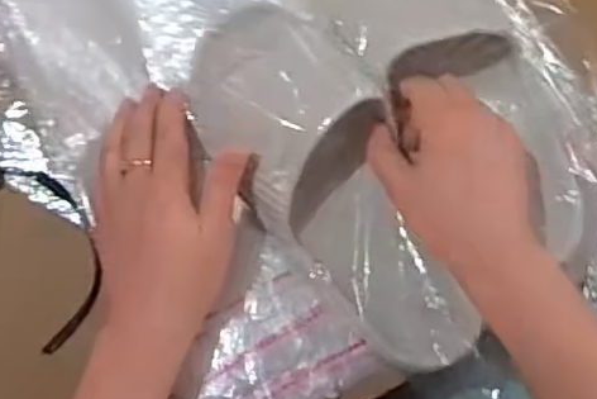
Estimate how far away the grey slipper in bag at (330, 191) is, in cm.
48.1
